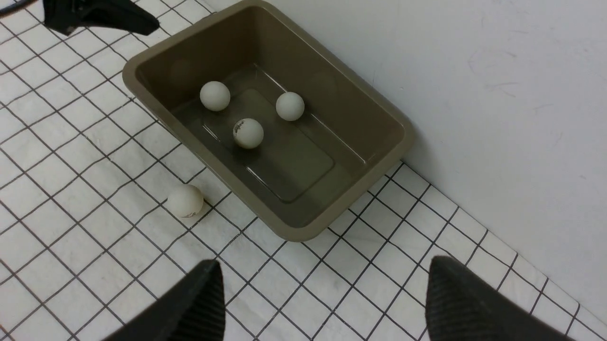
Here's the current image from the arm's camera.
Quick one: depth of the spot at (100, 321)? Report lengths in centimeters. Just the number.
44.9
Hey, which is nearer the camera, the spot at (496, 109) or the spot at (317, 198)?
spot at (496, 109)
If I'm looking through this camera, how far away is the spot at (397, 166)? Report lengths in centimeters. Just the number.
61.0
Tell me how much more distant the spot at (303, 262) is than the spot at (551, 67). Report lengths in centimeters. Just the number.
12.5
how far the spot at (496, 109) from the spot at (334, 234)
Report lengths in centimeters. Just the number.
23.7
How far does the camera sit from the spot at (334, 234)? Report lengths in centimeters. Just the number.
54.3
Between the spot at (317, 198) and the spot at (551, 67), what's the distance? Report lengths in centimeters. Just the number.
29.9
